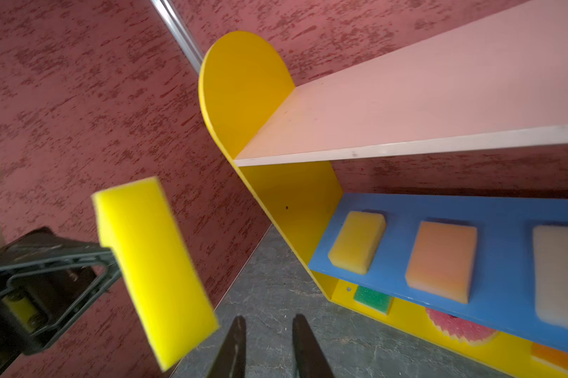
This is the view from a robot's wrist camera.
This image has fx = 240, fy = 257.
Q1. Suppose the image is mirrored across its vertical midline. Is the yellow sponge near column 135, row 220 then right or left of centre?
A1. right

Q2. Which side of centre would the yellow sponge appear on in a copy of this photo wrongly mirrored left-to-right once, right or left?
A2. right

